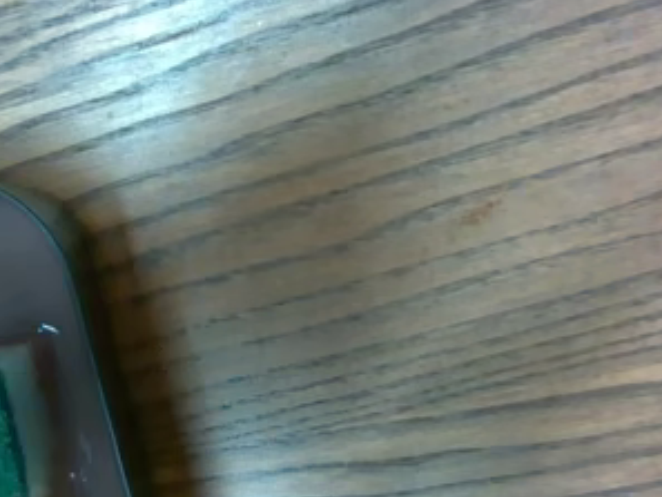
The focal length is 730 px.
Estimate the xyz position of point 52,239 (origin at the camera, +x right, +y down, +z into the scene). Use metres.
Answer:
(-0.062, -0.002, 0.153)

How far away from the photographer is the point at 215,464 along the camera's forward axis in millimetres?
184

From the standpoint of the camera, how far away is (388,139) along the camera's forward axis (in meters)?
0.173

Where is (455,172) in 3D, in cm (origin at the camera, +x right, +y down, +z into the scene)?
(2.8, -1.7, 17.6)

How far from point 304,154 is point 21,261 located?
0.073 meters

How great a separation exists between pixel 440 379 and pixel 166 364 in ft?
0.224

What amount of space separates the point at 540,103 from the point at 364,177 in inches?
1.65

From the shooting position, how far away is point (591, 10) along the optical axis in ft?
0.564

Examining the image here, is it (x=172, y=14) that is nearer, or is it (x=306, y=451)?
(x=172, y=14)

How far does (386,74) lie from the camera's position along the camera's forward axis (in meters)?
0.170

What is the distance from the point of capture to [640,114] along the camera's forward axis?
0.583ft

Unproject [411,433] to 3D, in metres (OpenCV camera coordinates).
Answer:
(0.019, 0.047, 0.188)

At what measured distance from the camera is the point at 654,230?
0.601 ft

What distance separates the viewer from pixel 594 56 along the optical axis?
0.174 metres

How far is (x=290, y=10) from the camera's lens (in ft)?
0.541

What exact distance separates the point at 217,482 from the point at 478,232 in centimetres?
9.1

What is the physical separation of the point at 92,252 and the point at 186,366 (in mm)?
37

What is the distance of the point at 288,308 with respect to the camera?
178mm

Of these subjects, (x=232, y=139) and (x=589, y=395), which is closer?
(x=232, y=139)
